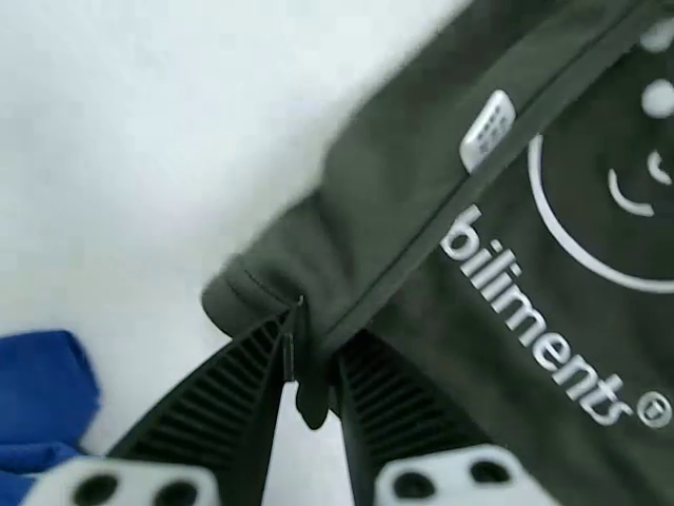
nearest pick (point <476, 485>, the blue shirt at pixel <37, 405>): point <476, 485>
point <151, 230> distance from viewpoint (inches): 8.0
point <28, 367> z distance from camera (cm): 21.9
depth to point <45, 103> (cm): 19.8
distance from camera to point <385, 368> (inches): 4.2
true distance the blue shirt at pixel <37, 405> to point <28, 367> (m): 0.019
